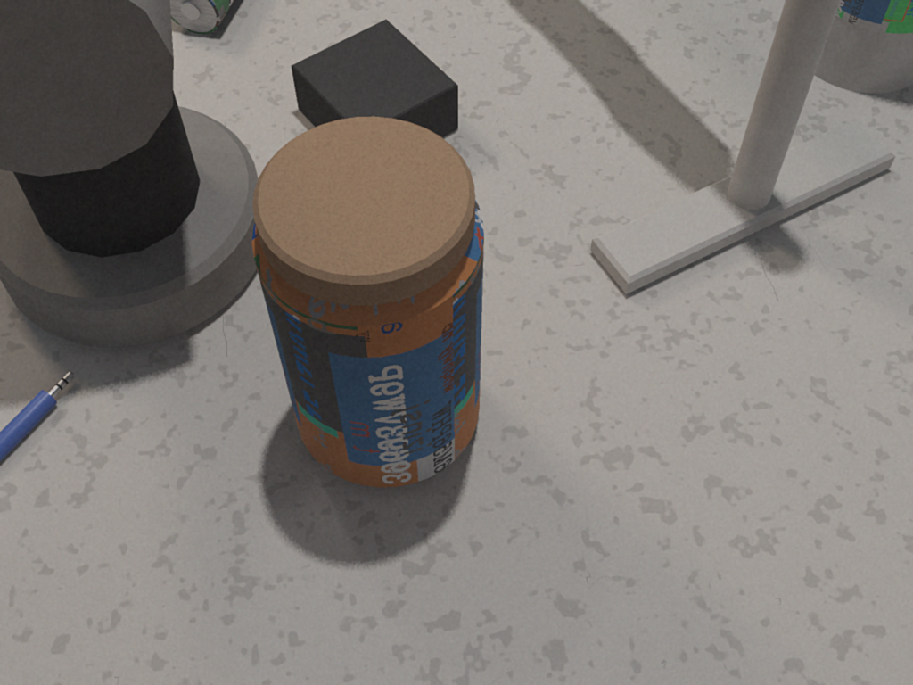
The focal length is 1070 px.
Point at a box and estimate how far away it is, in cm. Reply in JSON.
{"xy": [376, 82], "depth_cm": 53.2}
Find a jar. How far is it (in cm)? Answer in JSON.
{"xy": [374, 295], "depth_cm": 33.3}
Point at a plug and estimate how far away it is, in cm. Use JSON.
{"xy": [30, 416], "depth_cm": 45.4}
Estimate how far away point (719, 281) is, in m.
0.502
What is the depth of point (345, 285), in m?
0.329
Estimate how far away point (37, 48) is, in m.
0.354
